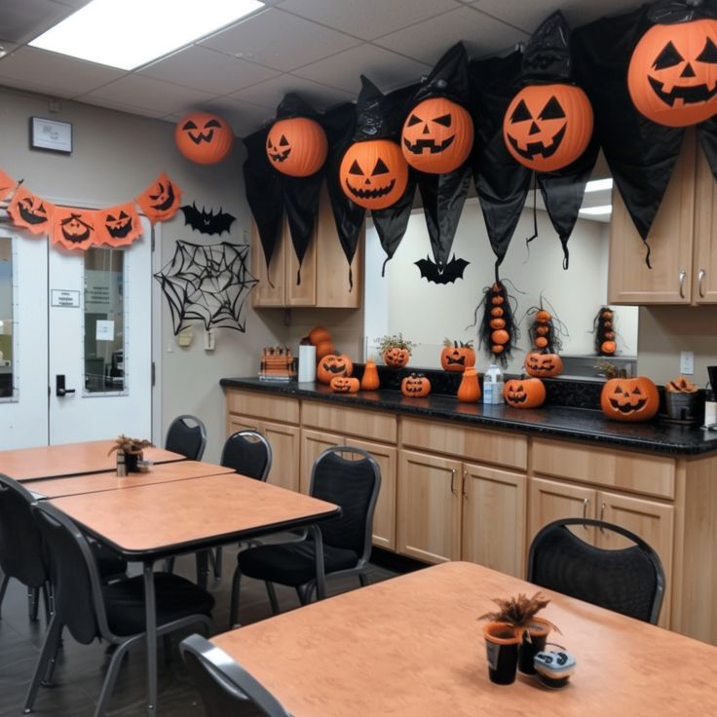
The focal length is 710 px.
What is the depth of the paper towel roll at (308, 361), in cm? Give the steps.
Edges: (307, 345), (306, 383)
Actual span ≈ 27.6 cm
Span in pixels = √((307 − 306)² + (383 − 345)²) = 38 px
Distance from the camera = focal length × actual span / span in pixels = 710 × 27.6 / 38 = 515.7 cm
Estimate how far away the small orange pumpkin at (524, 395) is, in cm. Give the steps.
Edges: (503, 393), (546, 393)
Actual span ≈ 23.4 cm
Span in pixels = 546 − 503 = 43 px
Distance from the camera = focal length × actual span / span in pixels = 710 × 23.4 / 43 = 386.4 cm
